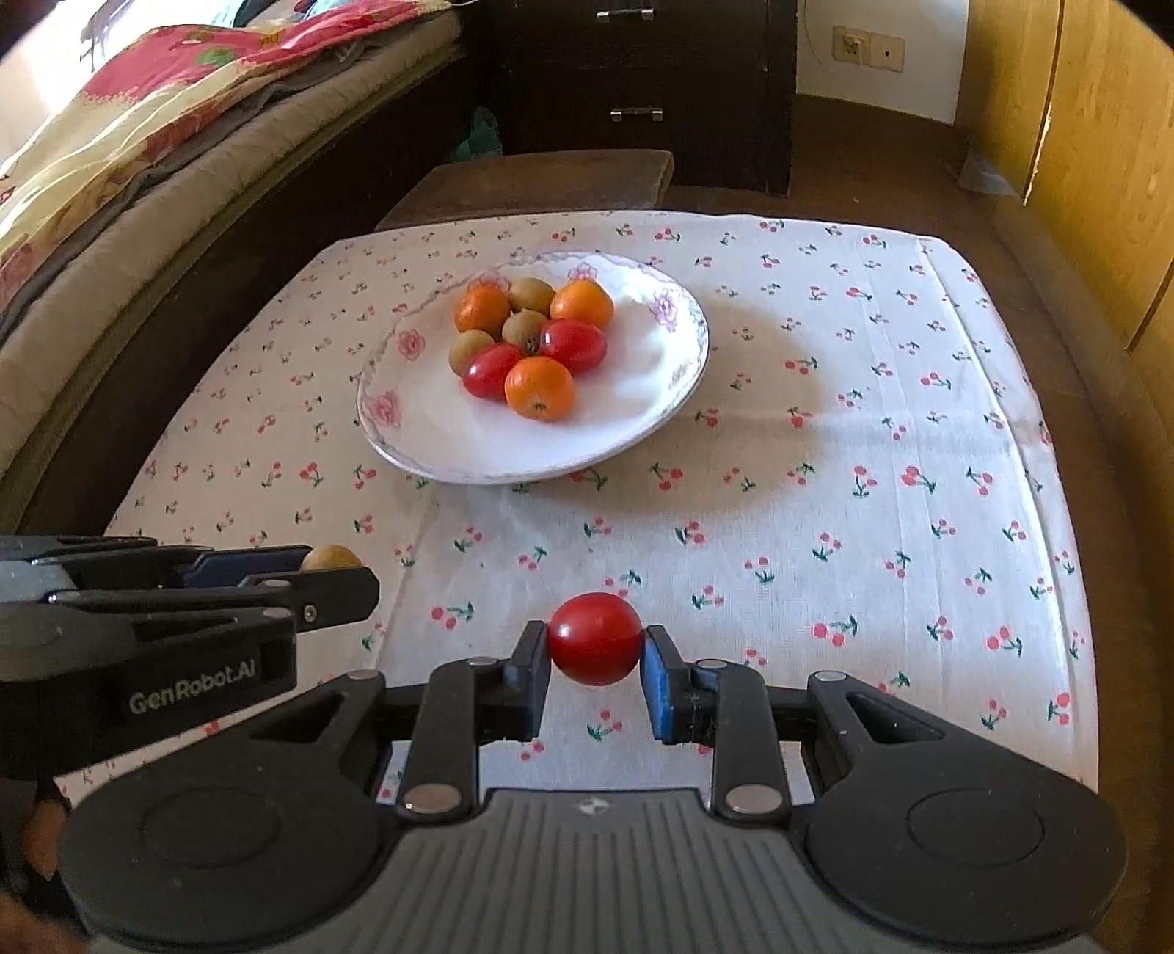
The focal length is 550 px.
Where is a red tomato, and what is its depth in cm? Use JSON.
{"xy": [593, 634], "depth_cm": 13.5}
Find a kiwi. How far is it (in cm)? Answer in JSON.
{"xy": [527, 293], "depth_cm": 29.9}
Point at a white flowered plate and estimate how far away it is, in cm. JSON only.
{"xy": [417, 415], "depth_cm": 28.1}
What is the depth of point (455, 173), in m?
0.508
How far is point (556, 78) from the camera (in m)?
0.736
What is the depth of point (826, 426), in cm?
25.3
